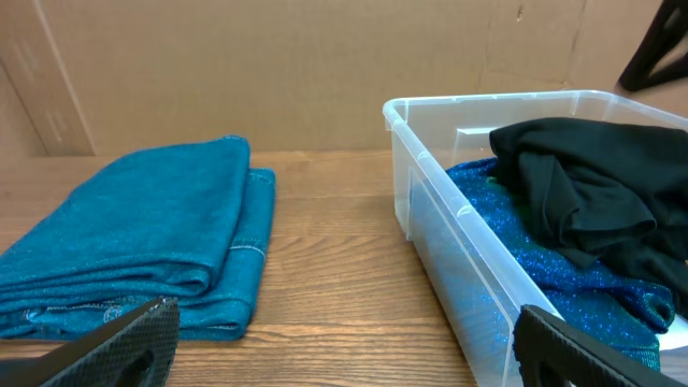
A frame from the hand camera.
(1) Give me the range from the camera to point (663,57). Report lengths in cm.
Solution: 28.6 cm.
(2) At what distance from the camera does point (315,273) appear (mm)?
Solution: 348 mm.
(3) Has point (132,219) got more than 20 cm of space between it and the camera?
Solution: Yes.
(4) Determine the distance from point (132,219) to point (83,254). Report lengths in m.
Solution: 0.057 m.
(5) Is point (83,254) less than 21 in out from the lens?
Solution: Yes.
